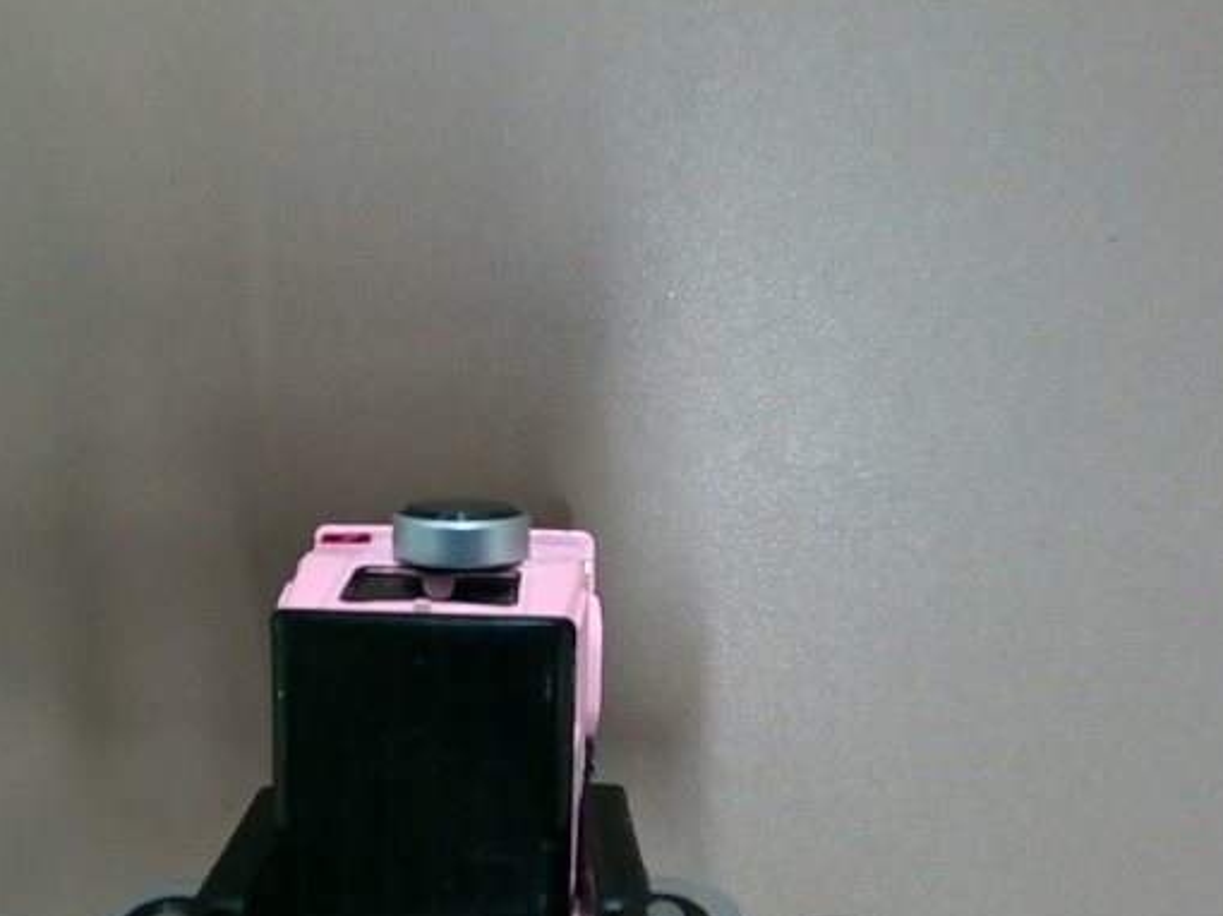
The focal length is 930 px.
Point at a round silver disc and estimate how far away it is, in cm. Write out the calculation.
Location: (437, 533)
Edge pixels: (394, 535), (528, 535)
Span in pixels = 528 - 394 = 134 px
True span ~ 2.0 cm
Distance = focal length * true span / span in pixels = 930 * 2.0 / 134 = 13.9 cm
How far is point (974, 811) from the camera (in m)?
0.172
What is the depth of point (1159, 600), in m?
0.166
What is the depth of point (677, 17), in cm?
16.0
